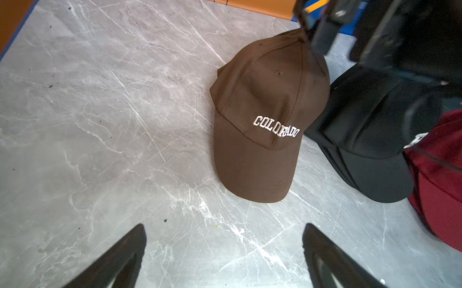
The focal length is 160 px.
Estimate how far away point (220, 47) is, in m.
0.372
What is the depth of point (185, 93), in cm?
31.1
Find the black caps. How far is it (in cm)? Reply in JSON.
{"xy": [362, 125], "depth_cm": 26.6}
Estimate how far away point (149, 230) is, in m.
0.224
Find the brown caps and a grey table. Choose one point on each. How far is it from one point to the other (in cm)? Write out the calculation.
Brown caps: at (262, 112), depth: about 23.3 cm
Grey table: at (99, 125), depth: about 25.8 cm
Offset in the image plane: about 25.4 cm
Depth offset = 25.8 - 23.3 = 2.5 cm
Distance = sqrt(offset in the image plane^2 + depth offset^2) = sqrt(25.4^2 + 2.5^2) = 25.5 cm
